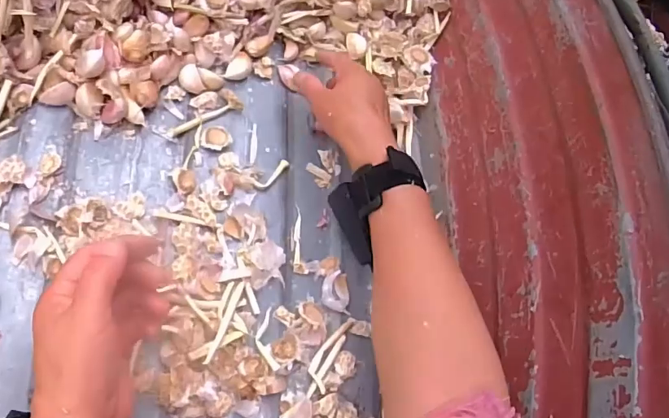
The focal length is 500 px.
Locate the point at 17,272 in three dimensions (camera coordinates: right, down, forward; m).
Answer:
(-0.218, 0.040, 0.295)

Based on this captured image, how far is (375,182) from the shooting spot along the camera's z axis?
37.3 cm

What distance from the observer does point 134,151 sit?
0.384 m

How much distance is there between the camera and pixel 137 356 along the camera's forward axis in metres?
0.321

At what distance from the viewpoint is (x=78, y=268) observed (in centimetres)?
24.3

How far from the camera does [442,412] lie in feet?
0.942

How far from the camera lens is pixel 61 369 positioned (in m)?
0.207

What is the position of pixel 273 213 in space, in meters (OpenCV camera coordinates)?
(-0.052, 0.004, 0.427)

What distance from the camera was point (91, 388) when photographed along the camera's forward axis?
0.695 feet

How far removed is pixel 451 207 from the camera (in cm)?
48.7

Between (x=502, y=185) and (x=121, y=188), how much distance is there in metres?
0.324

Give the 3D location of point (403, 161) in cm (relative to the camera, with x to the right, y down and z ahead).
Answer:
(5.2, -3.5, 37.1)

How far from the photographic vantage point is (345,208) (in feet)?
1.394
